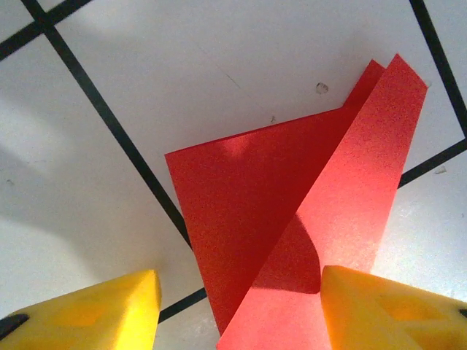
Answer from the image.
Operator: In the wrist view, how should the gripper be shifted to sit in line with the red paper at (284, 200)? Round it.
Robot: Move 0.01 m to the right and 0.02 m up to align with the red paper at (284, 200).
Operator: Robot self-check: advance 0.035 m in gripper direction; still short of the red paper at (284, 200)? Write 1 for yes and 0 for no.
Robot: 0
